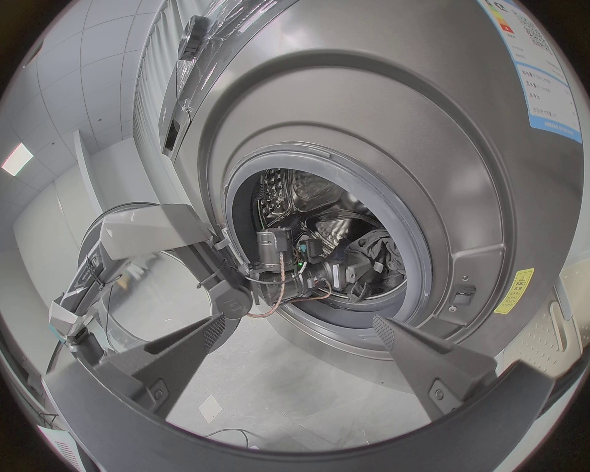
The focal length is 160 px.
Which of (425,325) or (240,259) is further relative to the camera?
(240,259)

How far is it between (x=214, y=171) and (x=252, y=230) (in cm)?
14.4

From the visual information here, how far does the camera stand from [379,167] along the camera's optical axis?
3.90 inches

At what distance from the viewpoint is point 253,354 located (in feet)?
1.868

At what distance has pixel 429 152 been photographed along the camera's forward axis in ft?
0.235

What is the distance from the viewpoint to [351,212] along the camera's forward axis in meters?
0.455

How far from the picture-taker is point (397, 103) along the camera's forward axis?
66mm

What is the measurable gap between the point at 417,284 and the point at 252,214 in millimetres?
292

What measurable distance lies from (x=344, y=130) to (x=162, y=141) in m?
0.391

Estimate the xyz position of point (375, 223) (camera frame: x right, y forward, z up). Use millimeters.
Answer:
(222, 416, 35)

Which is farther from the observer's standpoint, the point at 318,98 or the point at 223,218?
the point at 223,218

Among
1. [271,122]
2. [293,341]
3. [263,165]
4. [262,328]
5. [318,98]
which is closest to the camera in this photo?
[318,98]

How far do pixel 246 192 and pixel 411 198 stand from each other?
216mm

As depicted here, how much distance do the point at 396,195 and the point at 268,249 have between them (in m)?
0.187

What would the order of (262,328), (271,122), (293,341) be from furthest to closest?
(262,328), (293,341), (271,122)

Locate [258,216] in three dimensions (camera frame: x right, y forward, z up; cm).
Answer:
(-8.1, 34.4, 4.3)

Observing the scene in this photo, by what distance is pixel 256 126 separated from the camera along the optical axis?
5.39 inches

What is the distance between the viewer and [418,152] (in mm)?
77

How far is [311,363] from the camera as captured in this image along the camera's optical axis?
47.7 cm

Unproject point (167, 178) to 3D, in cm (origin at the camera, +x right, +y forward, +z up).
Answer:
(-178.4, 176.6, 79.2)

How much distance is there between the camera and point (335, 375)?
16.19 inches

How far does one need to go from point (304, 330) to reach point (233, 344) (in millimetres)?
518

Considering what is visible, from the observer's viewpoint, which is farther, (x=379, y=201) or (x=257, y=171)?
(x=257, y=171)
